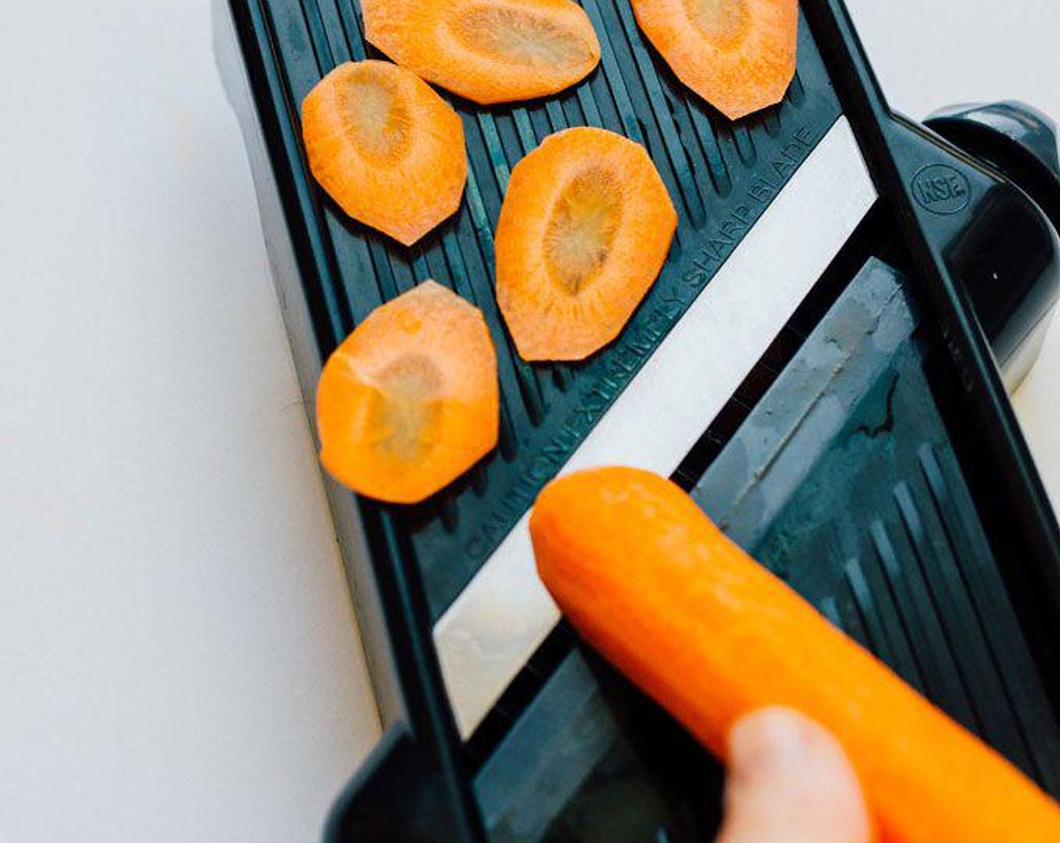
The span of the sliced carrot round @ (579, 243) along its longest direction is 3.8 cm.
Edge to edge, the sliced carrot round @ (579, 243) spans 2.7 cm.
